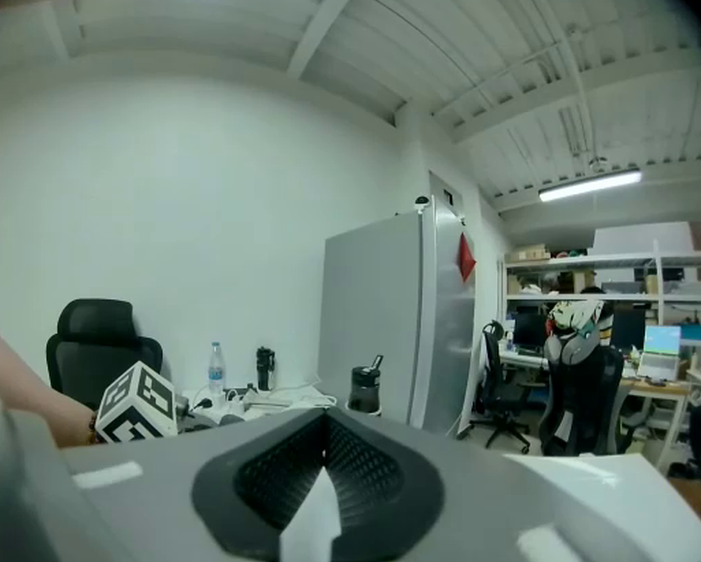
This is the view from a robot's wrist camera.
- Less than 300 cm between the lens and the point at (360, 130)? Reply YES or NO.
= YES.
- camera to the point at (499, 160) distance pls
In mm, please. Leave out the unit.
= 2046
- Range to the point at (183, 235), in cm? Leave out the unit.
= 73.2
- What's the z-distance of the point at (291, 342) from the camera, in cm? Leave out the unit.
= 95.9
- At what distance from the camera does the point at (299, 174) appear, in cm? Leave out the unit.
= 107.5
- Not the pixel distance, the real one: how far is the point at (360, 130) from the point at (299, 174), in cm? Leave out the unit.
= 68.8
